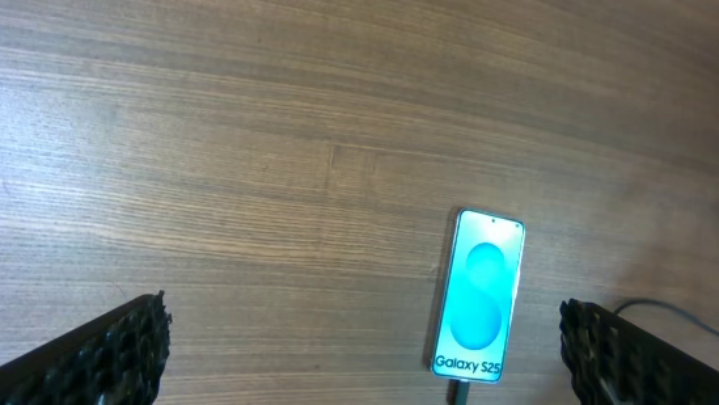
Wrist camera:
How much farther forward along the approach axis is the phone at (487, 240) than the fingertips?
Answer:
That'd be 251mm.
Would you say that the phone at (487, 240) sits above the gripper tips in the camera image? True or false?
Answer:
True.
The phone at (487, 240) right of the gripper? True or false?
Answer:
true
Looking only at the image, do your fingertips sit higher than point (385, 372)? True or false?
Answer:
True.
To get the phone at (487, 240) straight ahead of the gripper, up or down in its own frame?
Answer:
It's down in the gripper's frame.
